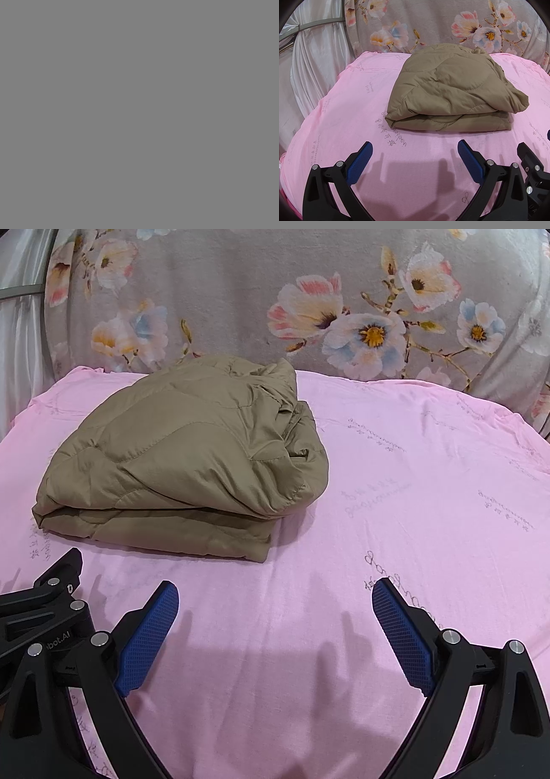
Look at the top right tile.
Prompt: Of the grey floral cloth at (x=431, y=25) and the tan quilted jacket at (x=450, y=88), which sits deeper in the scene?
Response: grey floral cloth

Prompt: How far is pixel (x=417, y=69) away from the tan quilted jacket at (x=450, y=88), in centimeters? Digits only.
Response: 8.3

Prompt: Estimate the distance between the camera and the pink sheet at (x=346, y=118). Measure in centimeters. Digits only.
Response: 23.5

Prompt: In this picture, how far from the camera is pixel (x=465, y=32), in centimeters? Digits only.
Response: 42.5

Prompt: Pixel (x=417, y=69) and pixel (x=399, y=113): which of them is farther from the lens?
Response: pixel (x=417, y=69)

